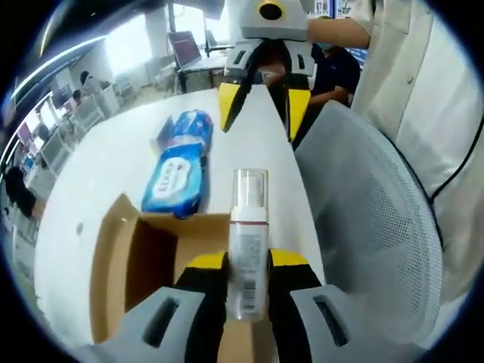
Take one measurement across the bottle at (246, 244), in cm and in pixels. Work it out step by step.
Real size ≈ 2.7 cm
Endpoints: (228, 244), (268, 245)
Apparent size = √((268 - 228)² + (245 - 244)²) = 40 px
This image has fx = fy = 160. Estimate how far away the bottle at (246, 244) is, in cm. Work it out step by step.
Depth = focal length × real size / apparent size = 160 × 2.7 / 40 = 10.8 cm
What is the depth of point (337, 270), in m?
0.220
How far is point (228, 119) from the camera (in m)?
0.136
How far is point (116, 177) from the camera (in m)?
0.350
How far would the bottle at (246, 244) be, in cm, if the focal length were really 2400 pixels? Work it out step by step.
Depth = focal length × real size / apparent size = 2400 × 2.7 / 40 = 162.0 cm
